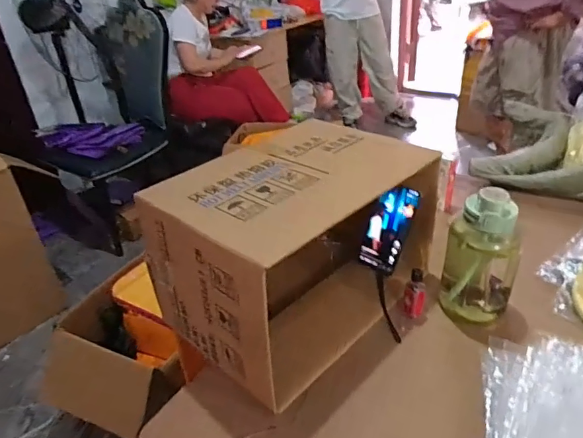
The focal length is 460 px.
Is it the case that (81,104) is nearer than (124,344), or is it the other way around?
(124,344)

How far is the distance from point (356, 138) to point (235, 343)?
0.439 m

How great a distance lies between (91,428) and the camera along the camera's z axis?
1.394m

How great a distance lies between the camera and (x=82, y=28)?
2.267 m

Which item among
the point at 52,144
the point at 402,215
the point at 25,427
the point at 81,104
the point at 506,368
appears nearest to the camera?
the point at 506,368

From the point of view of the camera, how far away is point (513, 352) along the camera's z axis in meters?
0.655

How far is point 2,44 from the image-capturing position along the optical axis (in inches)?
82.59

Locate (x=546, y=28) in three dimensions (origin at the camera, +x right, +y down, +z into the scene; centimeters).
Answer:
(114.8, -85.7, 204.4)

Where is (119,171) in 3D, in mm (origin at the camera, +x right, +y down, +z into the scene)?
(-850, -237, 2246)

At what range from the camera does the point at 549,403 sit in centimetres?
57.5

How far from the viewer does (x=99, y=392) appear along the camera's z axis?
61.18 inches

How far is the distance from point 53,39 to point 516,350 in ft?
7.818

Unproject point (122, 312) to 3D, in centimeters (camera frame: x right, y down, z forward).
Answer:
(-55.9, 31.0, 150.6)

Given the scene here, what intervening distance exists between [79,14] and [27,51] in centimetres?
31.2

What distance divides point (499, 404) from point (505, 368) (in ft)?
0.199

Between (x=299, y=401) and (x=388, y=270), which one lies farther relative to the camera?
(x=388, y=270)

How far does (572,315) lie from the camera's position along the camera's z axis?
0.744 meters

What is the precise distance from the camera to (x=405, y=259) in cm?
83.0

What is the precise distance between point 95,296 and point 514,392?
1.263 m

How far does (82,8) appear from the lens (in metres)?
2.252

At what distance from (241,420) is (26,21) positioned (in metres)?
2.201

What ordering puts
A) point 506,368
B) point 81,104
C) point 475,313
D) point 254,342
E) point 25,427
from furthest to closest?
point 81,104, point 25,427, point 475,313, point 506,368, point 254,342

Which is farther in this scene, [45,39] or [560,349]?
[45,39]
